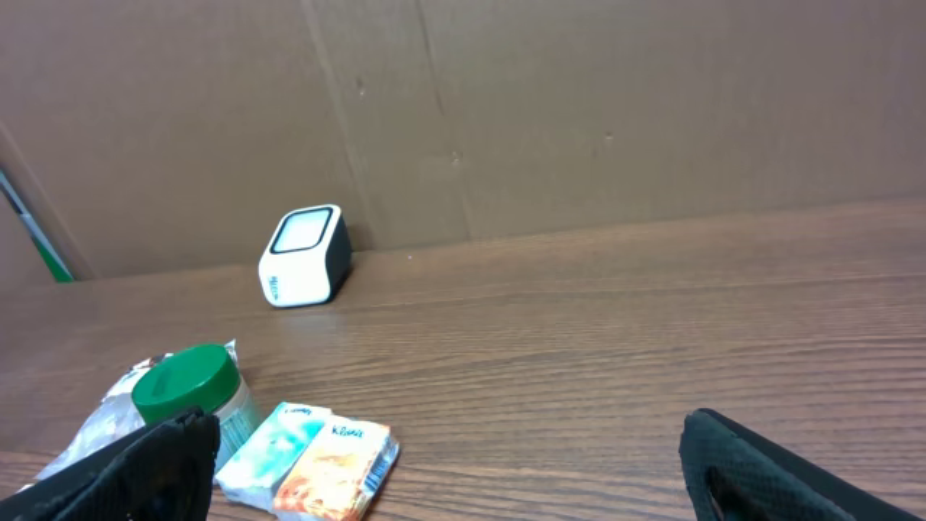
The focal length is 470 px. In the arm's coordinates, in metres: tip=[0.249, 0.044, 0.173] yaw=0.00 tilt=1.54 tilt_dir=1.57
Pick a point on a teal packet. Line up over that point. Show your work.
Teal packet: pixel (252, 475)
Spot straight below the gripper: below the image
Offset right in the image ~ -0.173 m
Offset up in the image ~ 0.143 m
Image right, in the arm's axes = (cos(yaw), sin(yaw)) = (cos(0.00), sin(0.00)) = (1.000, 0.000)
Image up, in the arm's axes = (-sin(yaw), cos(yaw)) = (0.000, 1.000)
Move = offset right * image right + offset up * image up = -0.173 * (1.000, 0.000) + 0.143 * (0.000, 1.000) = (-0.173, 0.143) m
Goal = tip + move = (0.249, 0.044) + (-0.173, 0.143) = (0.076, 0.187) m
Length of the move = sqrt((-0.173)**2 + 0.143**2) = 0.224 m
Lined up to begin with (within 0.02 m)? 0.224 >= 0.02, so no
